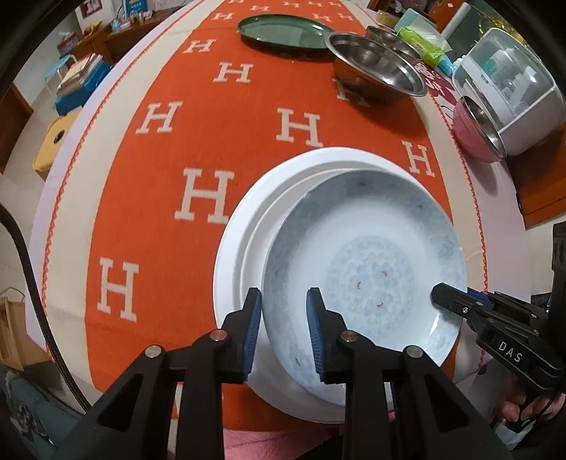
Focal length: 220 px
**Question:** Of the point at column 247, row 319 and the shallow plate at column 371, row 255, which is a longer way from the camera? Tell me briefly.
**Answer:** Farther: the shallow plate at column 371, row 255

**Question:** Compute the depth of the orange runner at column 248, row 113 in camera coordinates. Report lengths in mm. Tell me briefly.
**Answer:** That's 188 millimetres.

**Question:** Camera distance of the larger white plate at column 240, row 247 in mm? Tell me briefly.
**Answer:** Around 139 millimetres.

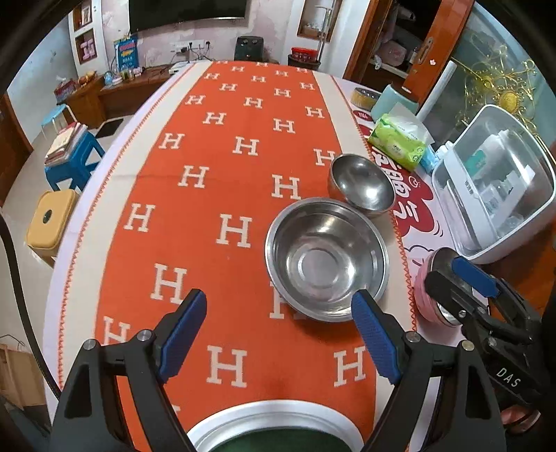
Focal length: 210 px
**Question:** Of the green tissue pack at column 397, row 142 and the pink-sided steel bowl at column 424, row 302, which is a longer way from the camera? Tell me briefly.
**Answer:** Farther: the green tissue pack

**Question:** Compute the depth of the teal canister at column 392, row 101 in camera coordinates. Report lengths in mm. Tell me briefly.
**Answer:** That's 403 millimetres.

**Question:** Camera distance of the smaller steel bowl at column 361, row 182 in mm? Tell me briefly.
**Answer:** Around 310 millimetres.

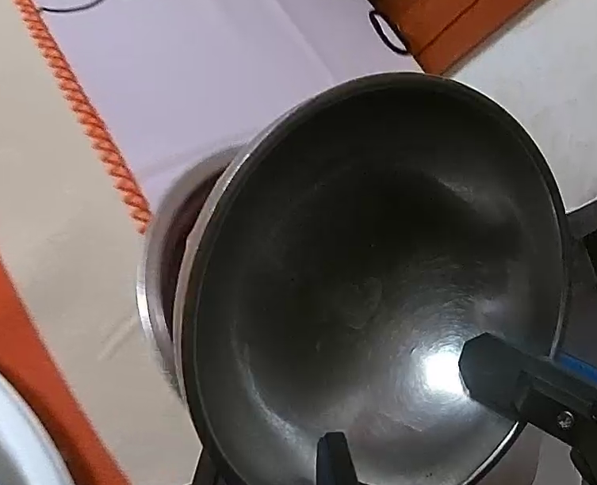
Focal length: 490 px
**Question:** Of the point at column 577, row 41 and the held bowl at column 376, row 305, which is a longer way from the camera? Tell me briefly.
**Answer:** Farther: the point at column 577, row 41

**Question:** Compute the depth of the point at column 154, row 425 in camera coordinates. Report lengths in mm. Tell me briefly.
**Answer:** That's 211 millimetres.

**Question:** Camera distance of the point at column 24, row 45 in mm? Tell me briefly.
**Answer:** Around 252 millimetres.

